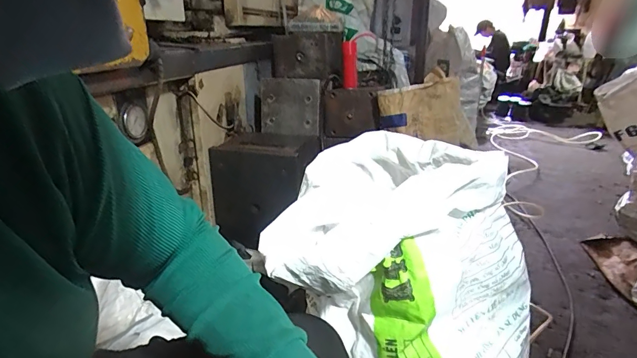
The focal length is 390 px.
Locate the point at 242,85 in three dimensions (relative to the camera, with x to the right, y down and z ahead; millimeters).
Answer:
(-335, -411, 1728)

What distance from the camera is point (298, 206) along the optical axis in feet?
2.301

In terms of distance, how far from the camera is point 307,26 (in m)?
2.202

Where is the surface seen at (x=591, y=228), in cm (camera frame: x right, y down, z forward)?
(120.6, 21.7, 172.9)

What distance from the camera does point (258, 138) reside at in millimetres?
1639

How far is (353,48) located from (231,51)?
0.554 metres

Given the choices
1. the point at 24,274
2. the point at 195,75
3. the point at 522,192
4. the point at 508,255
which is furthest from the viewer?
the point at 522,192

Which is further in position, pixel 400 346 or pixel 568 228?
pixel 568 228

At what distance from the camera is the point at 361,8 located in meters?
2.534

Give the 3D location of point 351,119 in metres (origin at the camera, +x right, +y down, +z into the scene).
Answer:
(0.142, -0.252, 1.672)

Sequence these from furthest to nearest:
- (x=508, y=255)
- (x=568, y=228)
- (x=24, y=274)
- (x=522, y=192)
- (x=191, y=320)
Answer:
(x=522, y=192)
(x=568, y=228)
(x=508, y=255)
(x=191, y=320)
(x=24, y=274)

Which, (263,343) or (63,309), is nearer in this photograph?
(63,309)

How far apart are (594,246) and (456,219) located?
1.419m

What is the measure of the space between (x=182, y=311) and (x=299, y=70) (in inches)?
68.32

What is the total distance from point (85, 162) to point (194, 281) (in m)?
0.157

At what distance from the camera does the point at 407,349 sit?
502 millimetres

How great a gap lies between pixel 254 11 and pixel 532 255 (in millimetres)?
1710

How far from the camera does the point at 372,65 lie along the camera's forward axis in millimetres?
2381

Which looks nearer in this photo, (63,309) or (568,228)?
(63,309)

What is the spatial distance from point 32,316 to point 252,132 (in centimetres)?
155.0

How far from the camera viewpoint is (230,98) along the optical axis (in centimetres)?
165.0

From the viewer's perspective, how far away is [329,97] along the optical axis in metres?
1.795

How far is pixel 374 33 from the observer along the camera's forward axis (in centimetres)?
255.3
